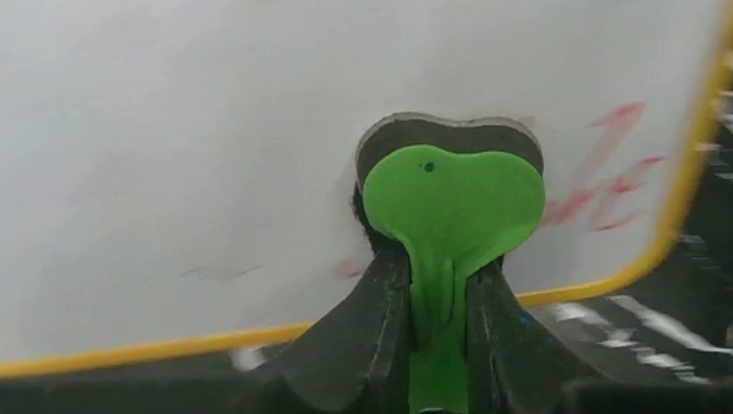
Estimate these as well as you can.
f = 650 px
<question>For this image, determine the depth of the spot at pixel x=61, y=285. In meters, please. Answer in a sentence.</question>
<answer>From the lens, the spot at pixel x=61, y=285 is about 0.174 m away.</answer>
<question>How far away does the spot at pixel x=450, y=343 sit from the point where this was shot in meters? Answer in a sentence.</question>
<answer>The range from the camera to the spot at pixel x=450, y=343 is 0.129 m.</answer>
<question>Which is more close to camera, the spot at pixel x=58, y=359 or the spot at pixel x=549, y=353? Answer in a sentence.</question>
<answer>Between the spot at pixel x=58, y=359 and the spot at pixel x=549, y=353, the one closer to the camera is the spot at pixel x=549, y=353.</answer>
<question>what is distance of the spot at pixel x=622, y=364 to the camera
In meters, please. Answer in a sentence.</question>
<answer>From the lens, the spot at pixel x=622, y=364 is about 0.178 m away.</answer>
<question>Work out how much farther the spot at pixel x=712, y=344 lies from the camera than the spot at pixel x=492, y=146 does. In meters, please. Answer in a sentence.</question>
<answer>In this image, the spot at pixel x=712, y=344 is behind the spot at pixel x=492, y=146 by roughly 0.059 m.</answer>
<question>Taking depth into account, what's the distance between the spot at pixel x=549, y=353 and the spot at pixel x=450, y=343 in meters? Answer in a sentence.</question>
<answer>Measured point to point, the spot at pixel x=549, y=353 and the spot at pixel x=450, y=343 are 0.046 m apart.</answer>
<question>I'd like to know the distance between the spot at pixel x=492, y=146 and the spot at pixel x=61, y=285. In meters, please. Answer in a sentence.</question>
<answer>The 3D distance between the spot at pixel x=492, y=146 and the spot at pixel x=61, y=285 comes to 0.118 m.</answer>
